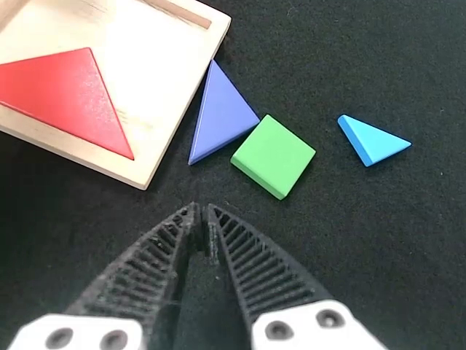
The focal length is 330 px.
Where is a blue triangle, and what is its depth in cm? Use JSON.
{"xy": [370, 140], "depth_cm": 19.9}
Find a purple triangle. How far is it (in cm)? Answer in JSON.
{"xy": [218, 114], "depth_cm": 18.2}
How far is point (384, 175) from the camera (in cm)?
20.1
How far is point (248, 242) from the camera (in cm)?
11.4
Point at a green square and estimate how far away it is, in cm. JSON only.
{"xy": [274, 155], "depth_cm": 17.9}
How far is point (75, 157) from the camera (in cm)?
16.1
